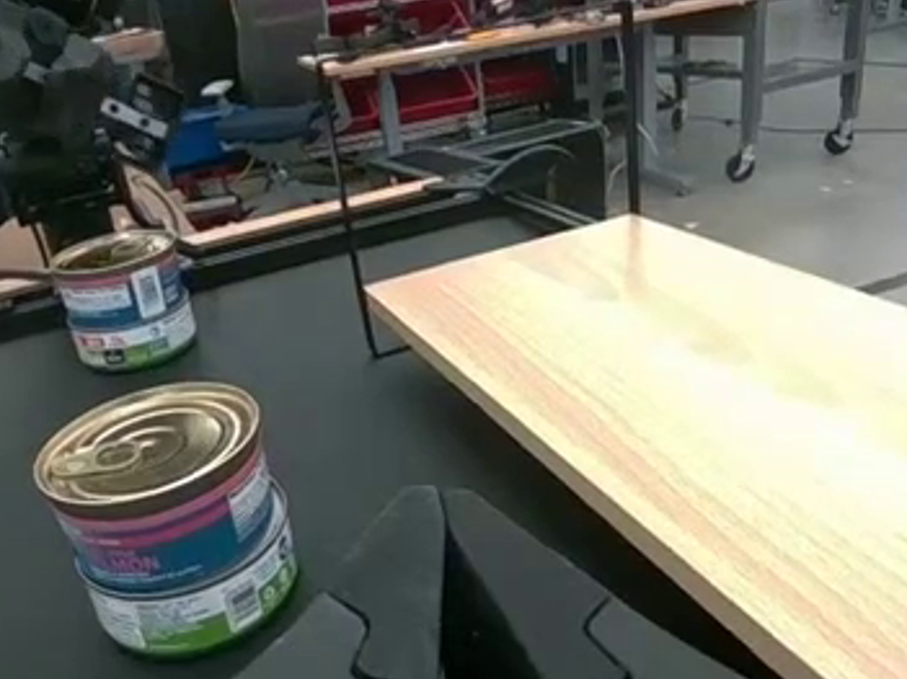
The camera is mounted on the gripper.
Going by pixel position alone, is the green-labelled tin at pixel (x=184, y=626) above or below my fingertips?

Below.

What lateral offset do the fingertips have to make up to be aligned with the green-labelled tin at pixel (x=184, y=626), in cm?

Left 7.9 centimeters.

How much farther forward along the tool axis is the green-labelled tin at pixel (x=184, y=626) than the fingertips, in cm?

15.9 centimeters.

